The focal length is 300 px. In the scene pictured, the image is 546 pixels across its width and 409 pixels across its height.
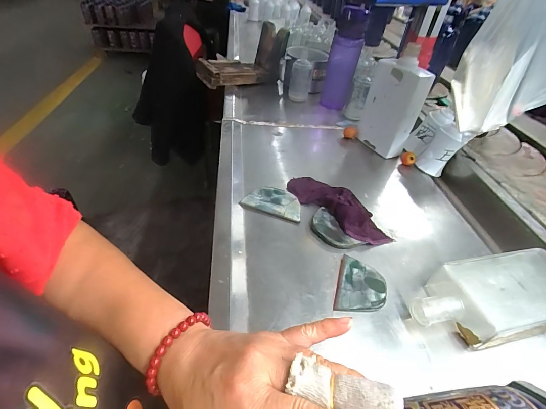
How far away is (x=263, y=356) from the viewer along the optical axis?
7.58 inches

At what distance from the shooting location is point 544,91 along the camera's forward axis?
0.45 m

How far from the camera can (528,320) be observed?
0.32 meters

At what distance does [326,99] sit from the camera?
84.0 centimetres

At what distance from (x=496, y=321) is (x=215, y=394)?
304mm

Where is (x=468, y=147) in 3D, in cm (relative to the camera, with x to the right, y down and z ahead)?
(42.2, -12.3, 63.9)

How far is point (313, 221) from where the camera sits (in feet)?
1.47

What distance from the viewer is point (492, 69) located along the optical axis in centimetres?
38.6

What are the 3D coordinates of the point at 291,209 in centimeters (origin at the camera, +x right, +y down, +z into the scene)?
(2.9, 0.8, 46.9)

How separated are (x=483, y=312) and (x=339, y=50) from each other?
27.16 inches

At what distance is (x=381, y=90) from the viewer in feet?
1.98

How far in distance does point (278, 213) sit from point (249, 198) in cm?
5.4

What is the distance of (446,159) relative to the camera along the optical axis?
0.60 m

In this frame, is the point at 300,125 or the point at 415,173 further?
the point at 300,125

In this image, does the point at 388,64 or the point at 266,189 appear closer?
the point at 266,189

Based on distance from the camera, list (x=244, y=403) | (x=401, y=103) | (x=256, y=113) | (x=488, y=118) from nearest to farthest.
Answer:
(x=244, y=403) → (x=488, y=118) → (x=401, y=103) → (x=256, y=113)

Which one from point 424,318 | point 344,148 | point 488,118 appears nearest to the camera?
point 424,318

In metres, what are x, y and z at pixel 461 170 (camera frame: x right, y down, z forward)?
(0.391, -0.071, 0.614)

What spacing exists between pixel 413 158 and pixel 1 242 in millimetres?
653

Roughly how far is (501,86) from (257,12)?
149.8cm

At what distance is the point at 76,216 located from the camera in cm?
30.0

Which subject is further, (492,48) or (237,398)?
(492,48)

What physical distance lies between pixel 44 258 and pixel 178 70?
119.1 centimetres
